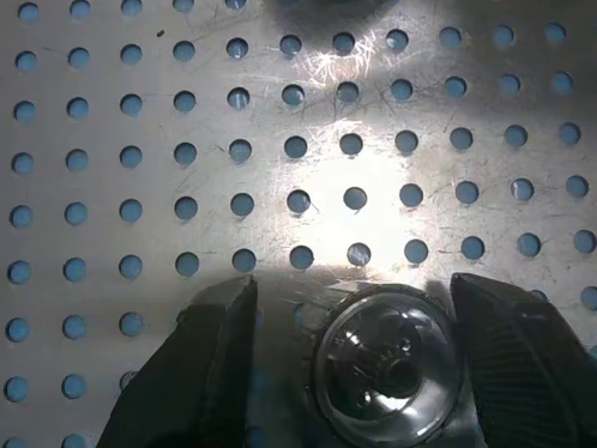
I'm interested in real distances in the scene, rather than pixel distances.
1. Give me the direct distance from the spot at pixel [410, 376] to the spot at pixel [427, 76]. Tell me briefly.
Close to 0.076 m.
2. Distance from camera: which is greater, the spot at pixel [60, 260] or the spot at pixel [507, 352]? Answer in a sentence.
The spot at pixel [60, 260] is farther.
3. Report the depth value at the spot at pixel [484, 218]. Tell me briefly.
Somewhere near 0.115 m.
4. Estimate the real-world distance between the spot at pixel [60, 260] and the spot at pixel [507, 62]. Tell me briefly.
About 0.123 m apart.
